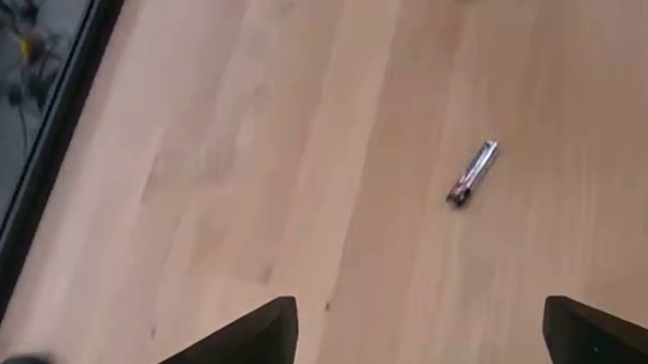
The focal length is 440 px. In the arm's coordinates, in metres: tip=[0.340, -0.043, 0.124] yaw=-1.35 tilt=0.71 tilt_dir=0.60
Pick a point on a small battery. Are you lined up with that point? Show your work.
Small battery: at (463, 190)
Going straight down, the gripper lands at: (486, 350)
Offset right in the picture ≈ -0.007 m
Offset up in the picture ≈ 0.092 m
Picture right, in the arm's axes = (cos(yaw), sin(yaw)) = (cos(-1.35), sin(-1.35)) = (0.219, -0.976)
Picture up, in the arm's axes = (-sin(yaw), cos(yaw)) = (0.976, 0.219)
Move = offset right × picture right + offset up × picture up = -0.007 × (0.219, -0.976) + 0.092 × (0.976, 0.219) = (0.088, 0.027) m
Goal = tip + move = (0.340, -0.043) + (0.088, 0.027) = (0.428, -0.016) m
Distance to move = √(0.088² + 0.027²) = 0.092 m
Lined up (within 0.02 m)? 0.092 ≥ 0.02, so no
